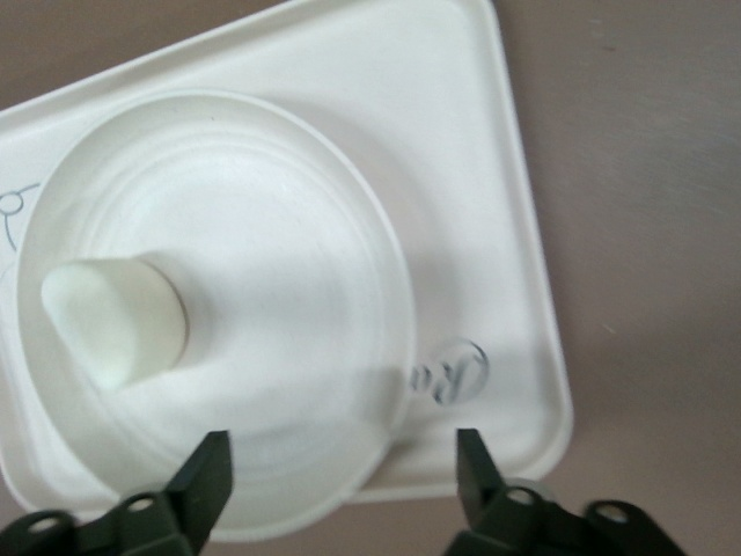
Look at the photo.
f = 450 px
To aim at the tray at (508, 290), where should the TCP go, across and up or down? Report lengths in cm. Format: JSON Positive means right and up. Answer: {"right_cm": 6.9, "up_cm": 5.2}
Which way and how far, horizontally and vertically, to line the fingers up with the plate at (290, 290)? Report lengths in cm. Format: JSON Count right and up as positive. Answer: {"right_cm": -2.8, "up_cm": 4.9}
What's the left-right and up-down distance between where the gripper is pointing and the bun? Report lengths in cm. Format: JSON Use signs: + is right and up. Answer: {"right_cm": -10.5, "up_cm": 3.7}
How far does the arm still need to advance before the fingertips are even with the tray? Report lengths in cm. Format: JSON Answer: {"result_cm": 3.2}
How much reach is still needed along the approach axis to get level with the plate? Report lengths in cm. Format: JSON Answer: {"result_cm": 5.4}
